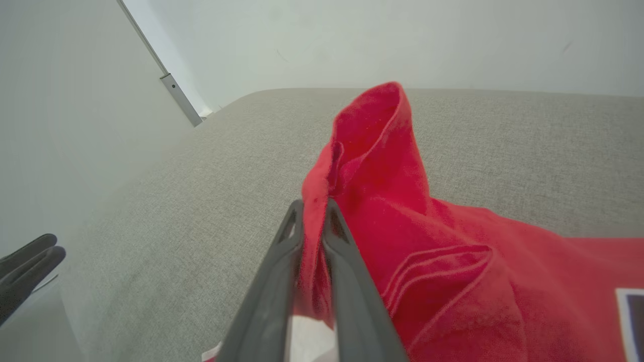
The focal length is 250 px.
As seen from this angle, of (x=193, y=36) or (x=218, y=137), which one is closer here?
(x=218, y=137)

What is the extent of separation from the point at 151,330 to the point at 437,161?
0.260 meters

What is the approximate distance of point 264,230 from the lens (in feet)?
0.673

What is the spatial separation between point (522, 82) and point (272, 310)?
0.536 m

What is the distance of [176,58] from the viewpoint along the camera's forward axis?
901 mm

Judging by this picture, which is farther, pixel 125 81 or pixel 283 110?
pixel 125 81

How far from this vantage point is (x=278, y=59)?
0.658m

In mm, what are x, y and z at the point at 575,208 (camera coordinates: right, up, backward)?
(148, -6, -139)

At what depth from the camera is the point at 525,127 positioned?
0.200 metres

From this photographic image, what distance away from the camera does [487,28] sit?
1.261ft

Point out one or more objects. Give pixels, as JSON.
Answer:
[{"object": "cloth", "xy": [452, 251]}]

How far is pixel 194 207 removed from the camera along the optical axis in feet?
0.865

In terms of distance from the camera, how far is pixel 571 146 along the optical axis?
172mm

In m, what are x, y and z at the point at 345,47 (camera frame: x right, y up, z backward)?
(0.052, 0.331, -0.536)

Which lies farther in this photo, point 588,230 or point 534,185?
point 534,185

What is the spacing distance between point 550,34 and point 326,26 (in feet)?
1.300

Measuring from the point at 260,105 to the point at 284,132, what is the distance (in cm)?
14.2

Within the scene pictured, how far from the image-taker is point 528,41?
1.200 ft
